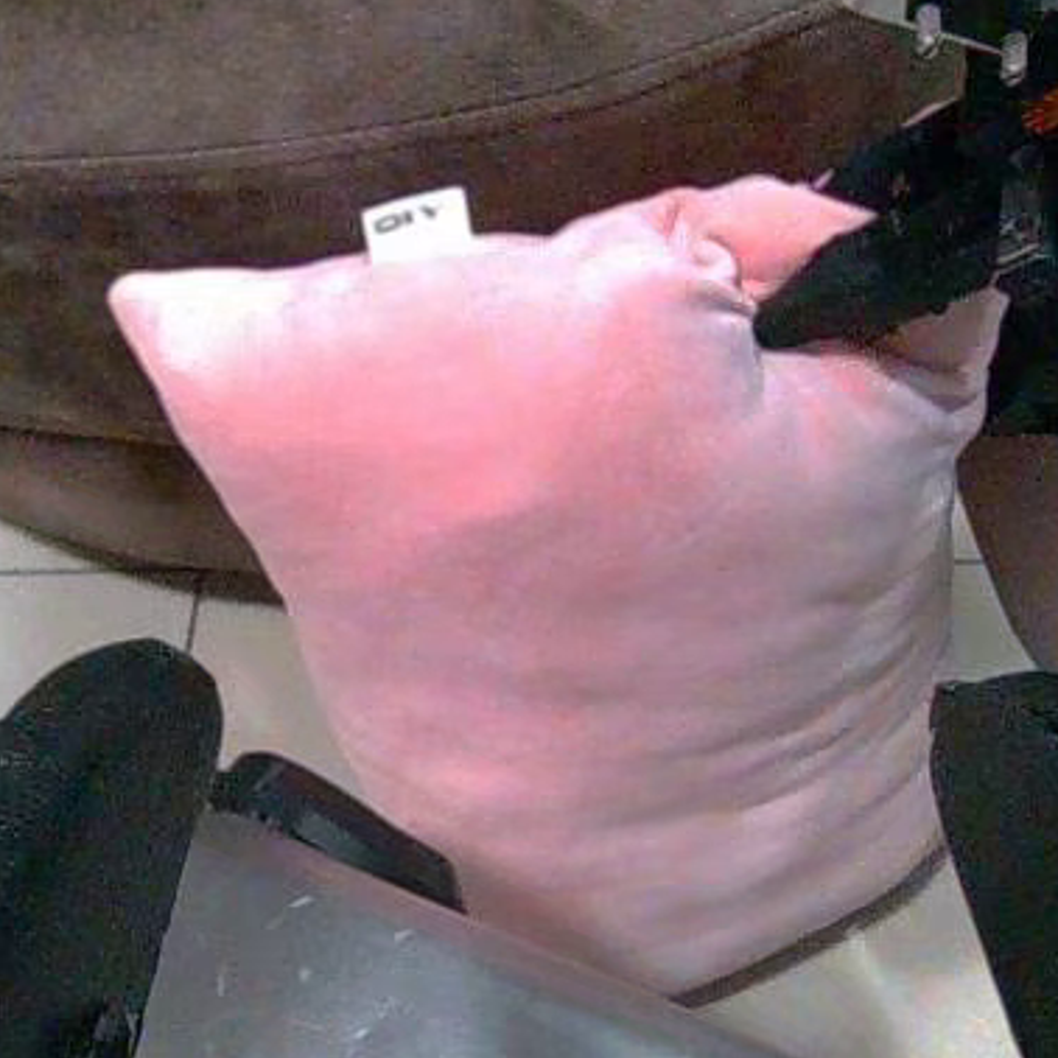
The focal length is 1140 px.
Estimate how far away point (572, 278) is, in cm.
29.2
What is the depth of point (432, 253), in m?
0.313
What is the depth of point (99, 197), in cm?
33.7
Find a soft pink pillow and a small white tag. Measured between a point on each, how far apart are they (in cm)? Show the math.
Soft pink pillow: at (608, 561), depth ≈ 33.5 cm
Small white tag: at (415, 225), depth ≈ 32.3 cm
Offset in the image plane ≈ 11.0 cm
Depth offset = 33.5 − 32.3 = 1.2 cm
Straight-line distance = √(offset in the image plane² + depth offset²) = √(11.0² + 1.2²) = 11.1 cm
